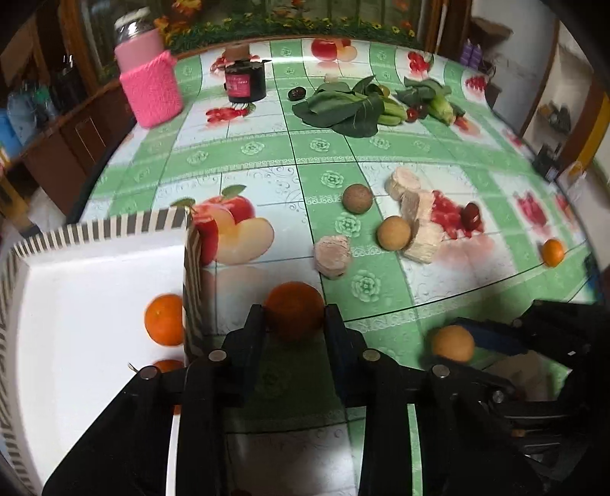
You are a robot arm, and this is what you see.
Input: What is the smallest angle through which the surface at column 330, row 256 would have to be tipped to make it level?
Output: approx. 14 deg
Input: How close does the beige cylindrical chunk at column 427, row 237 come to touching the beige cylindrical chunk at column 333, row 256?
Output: approx. 38mm
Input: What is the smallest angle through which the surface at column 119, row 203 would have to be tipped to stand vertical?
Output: approx. 90 deg
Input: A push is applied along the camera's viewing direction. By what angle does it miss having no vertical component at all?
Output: approx. 59 deg
